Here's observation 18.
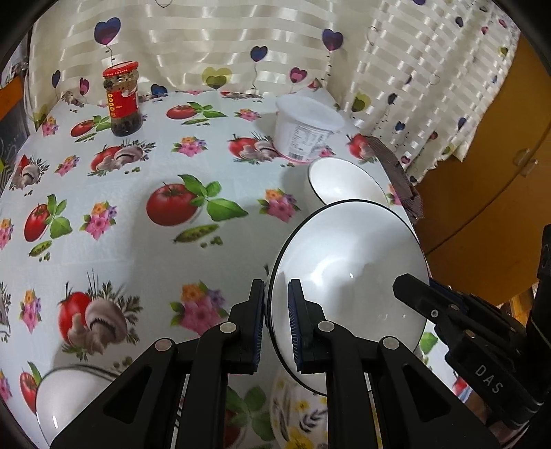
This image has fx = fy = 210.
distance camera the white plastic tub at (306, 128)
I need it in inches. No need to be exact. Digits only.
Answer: 11
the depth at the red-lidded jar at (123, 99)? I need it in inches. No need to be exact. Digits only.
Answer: 9
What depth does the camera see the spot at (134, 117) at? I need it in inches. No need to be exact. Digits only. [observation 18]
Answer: 11
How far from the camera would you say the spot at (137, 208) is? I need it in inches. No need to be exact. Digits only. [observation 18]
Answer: 9
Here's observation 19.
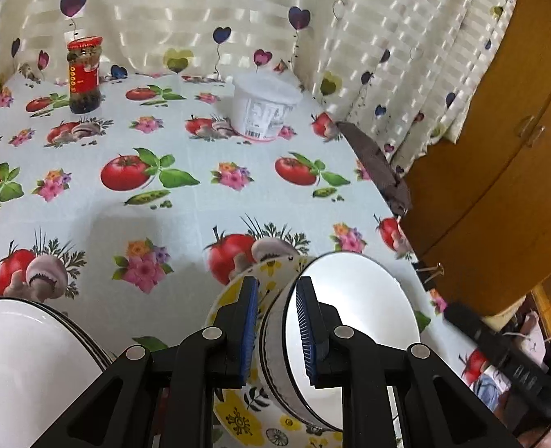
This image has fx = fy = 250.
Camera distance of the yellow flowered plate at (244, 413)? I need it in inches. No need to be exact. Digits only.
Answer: 5
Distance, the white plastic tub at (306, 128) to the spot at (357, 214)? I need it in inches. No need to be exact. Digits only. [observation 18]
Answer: 8
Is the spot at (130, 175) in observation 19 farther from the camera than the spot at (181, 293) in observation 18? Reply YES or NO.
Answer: YES
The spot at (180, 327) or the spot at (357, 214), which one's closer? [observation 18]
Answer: spot at (357, 214)
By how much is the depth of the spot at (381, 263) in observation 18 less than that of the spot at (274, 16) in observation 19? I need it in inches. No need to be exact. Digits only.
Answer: 12
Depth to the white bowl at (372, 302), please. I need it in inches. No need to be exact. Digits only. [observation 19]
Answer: 6
